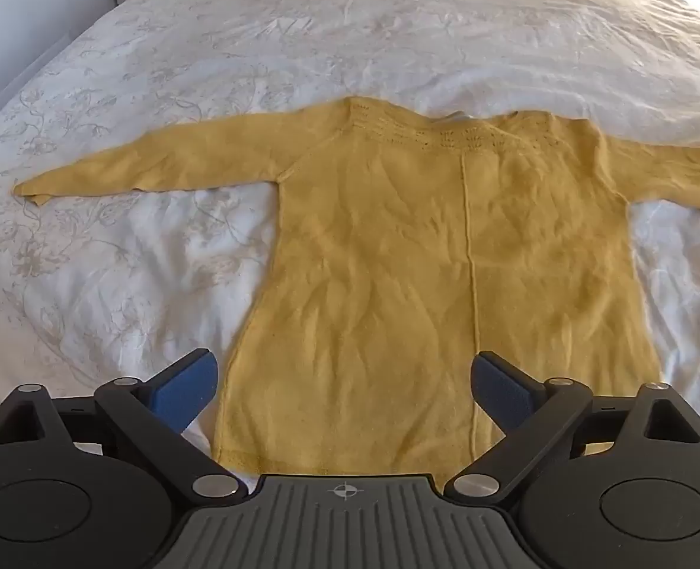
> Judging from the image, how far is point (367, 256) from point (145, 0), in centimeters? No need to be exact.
97 centimeters
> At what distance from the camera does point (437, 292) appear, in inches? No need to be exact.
16 inches
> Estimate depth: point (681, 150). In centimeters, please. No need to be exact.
48 centimeters
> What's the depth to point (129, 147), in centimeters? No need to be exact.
55 centimeters
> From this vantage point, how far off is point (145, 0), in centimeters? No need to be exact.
86 centimeters
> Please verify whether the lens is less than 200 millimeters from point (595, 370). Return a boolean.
false
